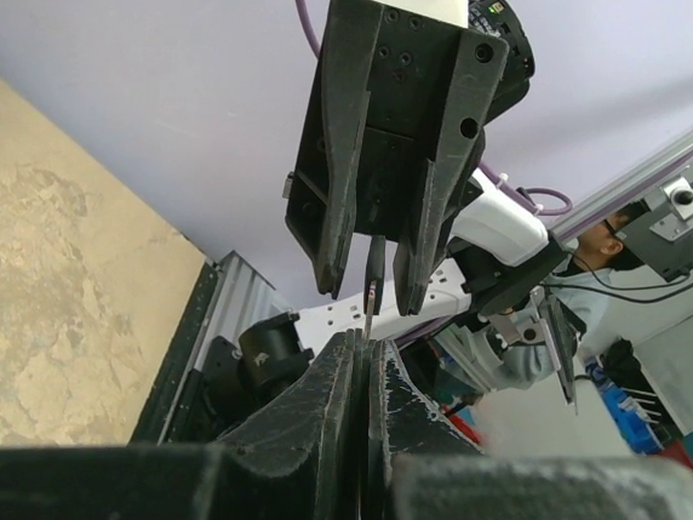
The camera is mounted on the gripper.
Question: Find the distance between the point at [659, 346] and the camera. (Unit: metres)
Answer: approx. 2.812 metres

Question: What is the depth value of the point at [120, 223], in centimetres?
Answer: approx. 70.7 centimetres

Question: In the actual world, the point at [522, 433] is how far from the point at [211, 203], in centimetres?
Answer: approx. 268.2 centimetres

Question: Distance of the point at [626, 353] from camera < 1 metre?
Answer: no

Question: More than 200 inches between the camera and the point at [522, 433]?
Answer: no

